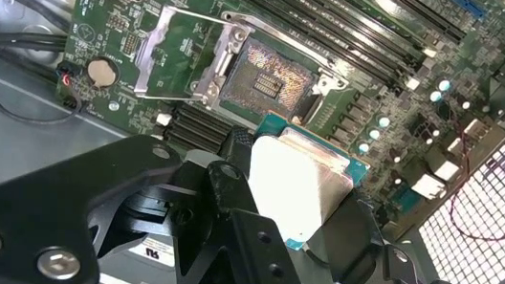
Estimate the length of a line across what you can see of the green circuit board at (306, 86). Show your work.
True size ≈ 31.7 cm
Edge pixels: (74, 86), (489, 86)
Apparent size = 489 − 74 = 415 px
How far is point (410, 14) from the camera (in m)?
0.25
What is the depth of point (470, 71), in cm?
27.7
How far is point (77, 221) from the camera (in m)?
0.07
